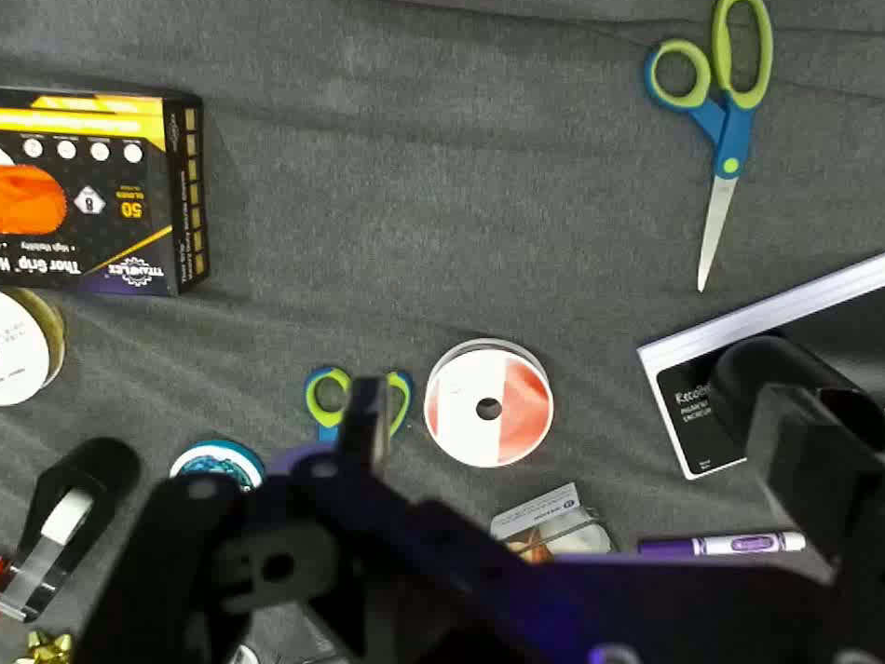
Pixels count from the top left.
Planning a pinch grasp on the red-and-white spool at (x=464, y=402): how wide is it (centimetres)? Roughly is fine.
10 centimetres, roughly.

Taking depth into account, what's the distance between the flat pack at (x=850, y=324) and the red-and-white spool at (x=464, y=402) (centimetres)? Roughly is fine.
approx 29 centimetres

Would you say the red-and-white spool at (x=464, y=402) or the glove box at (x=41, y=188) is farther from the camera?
The red-and-white spool, it's more distant.

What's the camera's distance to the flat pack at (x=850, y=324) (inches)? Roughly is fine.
20 inches from the camera.

